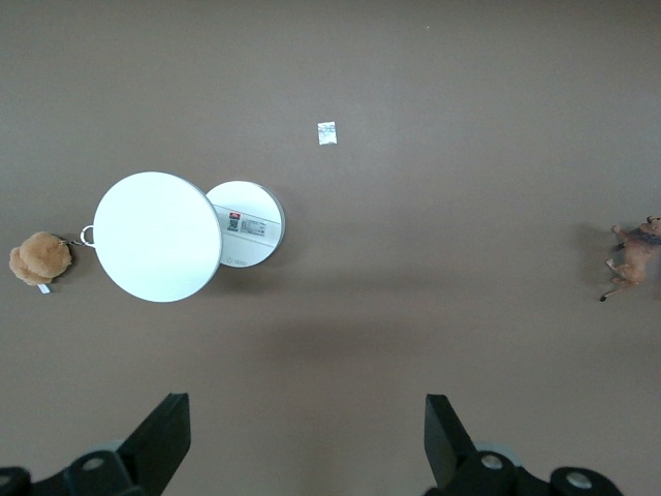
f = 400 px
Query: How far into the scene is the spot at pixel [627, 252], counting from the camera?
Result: 54.0 cm.
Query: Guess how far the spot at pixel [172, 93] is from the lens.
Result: 54.8 cm.
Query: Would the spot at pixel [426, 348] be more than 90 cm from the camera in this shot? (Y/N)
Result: N.
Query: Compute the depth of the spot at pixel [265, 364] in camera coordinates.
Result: 60.4 cm.
